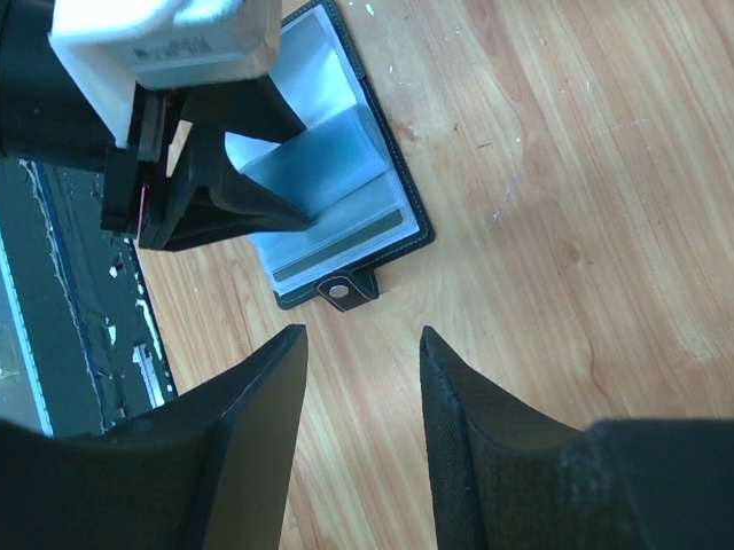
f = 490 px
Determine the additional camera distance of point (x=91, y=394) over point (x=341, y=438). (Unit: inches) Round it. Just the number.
3
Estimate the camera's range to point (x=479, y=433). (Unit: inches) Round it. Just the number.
3
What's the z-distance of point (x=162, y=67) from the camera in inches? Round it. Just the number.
5
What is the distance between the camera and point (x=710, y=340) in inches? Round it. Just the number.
9
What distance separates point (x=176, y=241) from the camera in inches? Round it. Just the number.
10
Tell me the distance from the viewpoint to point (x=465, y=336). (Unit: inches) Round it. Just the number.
10
